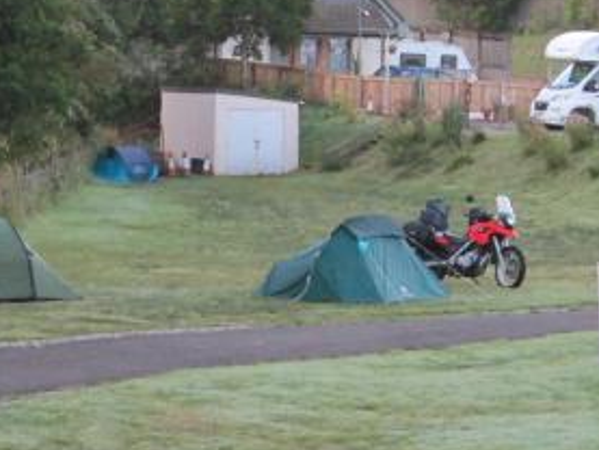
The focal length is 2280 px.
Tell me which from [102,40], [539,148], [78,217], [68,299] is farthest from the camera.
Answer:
[102,40]

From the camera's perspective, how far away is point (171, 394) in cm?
2239

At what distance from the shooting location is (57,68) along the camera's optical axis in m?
52.0

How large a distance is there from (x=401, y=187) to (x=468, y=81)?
576 inches

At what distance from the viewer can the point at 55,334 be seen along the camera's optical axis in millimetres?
27726

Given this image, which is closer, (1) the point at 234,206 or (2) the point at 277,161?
(1) the point at 234,206

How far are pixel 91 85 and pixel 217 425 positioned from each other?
179 feet

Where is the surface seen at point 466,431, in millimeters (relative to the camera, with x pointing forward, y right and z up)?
(20574, 1491, -1853)

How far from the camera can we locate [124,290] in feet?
114

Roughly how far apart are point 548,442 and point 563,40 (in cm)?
4979

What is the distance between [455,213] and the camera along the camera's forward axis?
2179 inches

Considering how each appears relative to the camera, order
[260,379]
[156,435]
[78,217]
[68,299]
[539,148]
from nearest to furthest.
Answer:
[156,435]
[260,379]
[68,299]
[78,217]
[539,148]

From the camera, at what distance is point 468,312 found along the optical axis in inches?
1246

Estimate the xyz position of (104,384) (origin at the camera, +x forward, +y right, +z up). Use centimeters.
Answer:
(2308, -197, -161)

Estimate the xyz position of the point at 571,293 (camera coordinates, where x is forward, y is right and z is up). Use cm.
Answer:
(3447, 407, -102)

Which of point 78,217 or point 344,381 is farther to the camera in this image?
point 78,217

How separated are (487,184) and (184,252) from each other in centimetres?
2063

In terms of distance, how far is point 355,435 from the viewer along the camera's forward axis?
20593 mm

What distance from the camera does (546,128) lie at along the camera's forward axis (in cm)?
6787

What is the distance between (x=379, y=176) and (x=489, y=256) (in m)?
35.2

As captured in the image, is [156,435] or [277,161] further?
[277,161]

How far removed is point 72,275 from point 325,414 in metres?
17.0

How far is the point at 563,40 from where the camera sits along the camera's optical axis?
6852 cm
